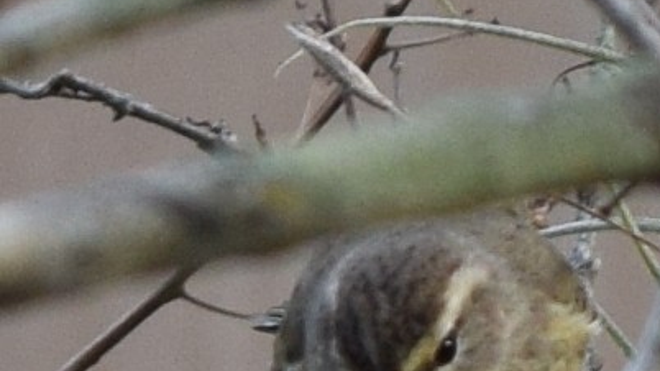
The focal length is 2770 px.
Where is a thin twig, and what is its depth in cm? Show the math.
Position in the image: (483, 28)
Opposite edges: (332, 28), (621, 54)
Apparent span = √((621 − 332)² + (54 − 28)²) = 290 px
Physical span ≈ 4.2 cm
Depth = focal length × physical span / apparent span = 2770 × 4.2 / 290 = 40.1 cm
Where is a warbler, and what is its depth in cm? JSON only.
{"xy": [429, 360], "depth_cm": 43.6}
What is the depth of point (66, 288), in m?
0.196
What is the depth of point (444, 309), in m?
0.437
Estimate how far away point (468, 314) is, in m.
0.453
